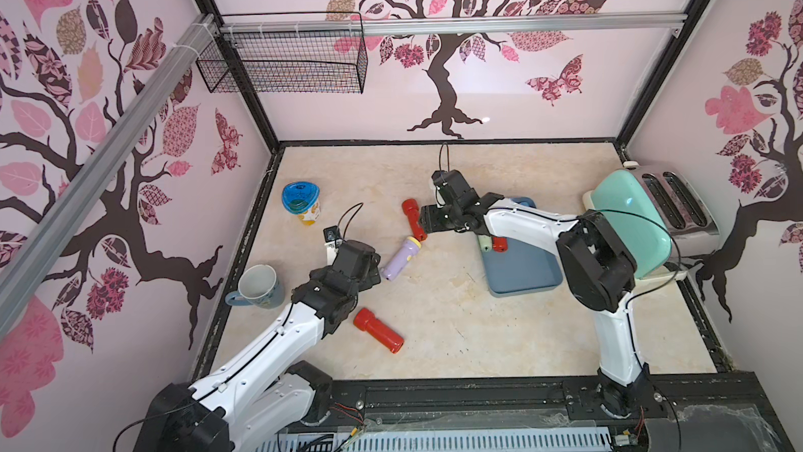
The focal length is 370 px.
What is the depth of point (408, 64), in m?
1.073
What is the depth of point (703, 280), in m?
0.931
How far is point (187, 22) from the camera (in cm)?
85.7
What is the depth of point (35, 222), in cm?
52.1
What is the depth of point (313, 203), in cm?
97.3
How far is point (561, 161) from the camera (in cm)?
119.4
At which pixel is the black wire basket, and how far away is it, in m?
(230, 62), 0.976 m
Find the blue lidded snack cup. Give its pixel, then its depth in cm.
(300, 198), 96.1 cm
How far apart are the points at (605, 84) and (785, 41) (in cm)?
45.9
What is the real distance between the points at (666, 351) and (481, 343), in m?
0.410
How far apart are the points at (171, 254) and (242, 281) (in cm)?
15.4
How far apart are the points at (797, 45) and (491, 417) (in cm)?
92.1
